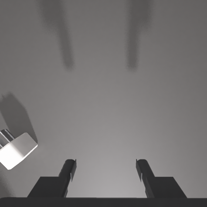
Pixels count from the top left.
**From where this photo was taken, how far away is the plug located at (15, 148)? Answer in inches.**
6.2 inches

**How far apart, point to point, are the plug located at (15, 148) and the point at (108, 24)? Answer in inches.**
7.5 inches

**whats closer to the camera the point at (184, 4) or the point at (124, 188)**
The point at (184, 4)

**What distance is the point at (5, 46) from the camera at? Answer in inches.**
6.7 inches

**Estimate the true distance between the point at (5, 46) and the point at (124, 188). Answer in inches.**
10.5 inches

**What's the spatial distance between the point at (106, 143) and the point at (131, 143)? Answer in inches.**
1.4 inches

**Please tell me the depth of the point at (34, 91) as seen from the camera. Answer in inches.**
7.0 inches

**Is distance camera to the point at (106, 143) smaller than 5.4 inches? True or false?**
False

